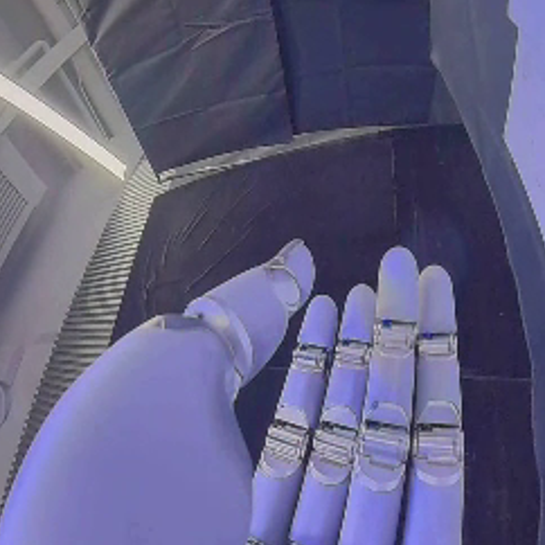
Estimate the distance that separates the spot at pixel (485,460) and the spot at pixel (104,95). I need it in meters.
The spot at pixel (104,95) lies at a distance from the spot at pixel (485,460) of about 2.65 metres.
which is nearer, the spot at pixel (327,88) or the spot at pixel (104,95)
In the comparison between the spot at pixel (327,88) and the spot at pixel (104,95), the closer to the camera is the spot at pixel (327,88).
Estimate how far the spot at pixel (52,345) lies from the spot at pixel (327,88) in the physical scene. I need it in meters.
The Euclidean distance from the spot at pixel (327,88) to the spot at pixel (52,345) measures 1.76 metres.
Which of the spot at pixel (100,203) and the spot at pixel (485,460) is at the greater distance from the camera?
Between the spot at pixel (485,460) and the spot at pixel (100,203), the one that lies farther from the camera is the spot at pixel (100,203).
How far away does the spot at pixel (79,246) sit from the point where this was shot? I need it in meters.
The depth at the spot at pixel (79,246) is 1.77 metres.
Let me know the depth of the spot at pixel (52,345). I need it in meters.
The z-distance from the camera to the spot at pixel (52,345) is 1.47 metres.
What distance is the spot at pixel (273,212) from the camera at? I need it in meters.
Seen from the camera, the spot at pixel (273,212) lies at a depth of 1.20 metres.
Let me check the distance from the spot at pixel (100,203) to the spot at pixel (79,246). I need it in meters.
As the crow flies, the spot at pixel (100,203) to the spot at pixel (79,246) is 0.31 metres.
